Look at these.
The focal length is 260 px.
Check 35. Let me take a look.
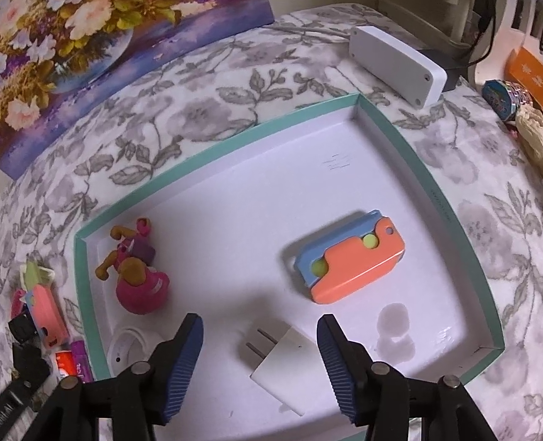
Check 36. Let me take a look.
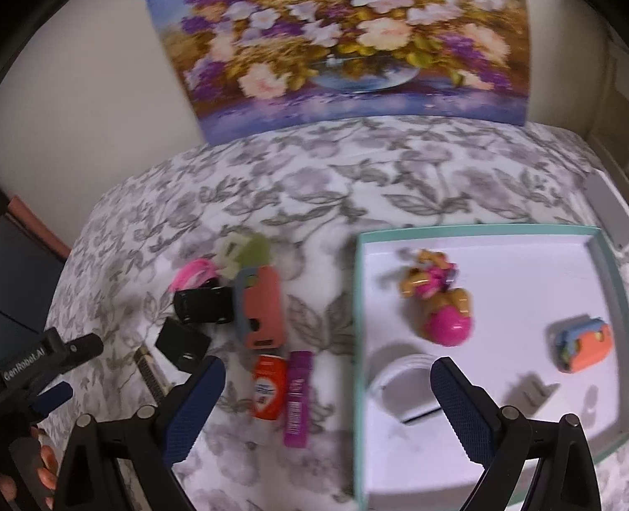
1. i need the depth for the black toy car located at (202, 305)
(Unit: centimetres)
22.7
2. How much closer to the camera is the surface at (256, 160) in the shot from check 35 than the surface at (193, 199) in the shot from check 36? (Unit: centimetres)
15.7
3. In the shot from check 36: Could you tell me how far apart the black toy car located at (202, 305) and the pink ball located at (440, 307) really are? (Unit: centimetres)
20.7
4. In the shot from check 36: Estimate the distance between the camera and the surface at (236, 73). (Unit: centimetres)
33.7
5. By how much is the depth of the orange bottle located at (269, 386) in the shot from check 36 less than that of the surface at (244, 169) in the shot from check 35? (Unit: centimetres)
3.6
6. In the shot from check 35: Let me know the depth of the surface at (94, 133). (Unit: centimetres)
29.2
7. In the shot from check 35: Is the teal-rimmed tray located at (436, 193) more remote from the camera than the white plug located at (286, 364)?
yes
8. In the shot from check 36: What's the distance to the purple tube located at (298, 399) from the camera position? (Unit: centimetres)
17.4
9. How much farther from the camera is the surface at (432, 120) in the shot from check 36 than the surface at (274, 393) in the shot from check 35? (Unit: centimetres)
21.2
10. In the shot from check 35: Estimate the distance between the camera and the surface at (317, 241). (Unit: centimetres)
16.4
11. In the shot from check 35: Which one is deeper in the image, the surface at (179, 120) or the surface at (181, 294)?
surface at (179, 120)
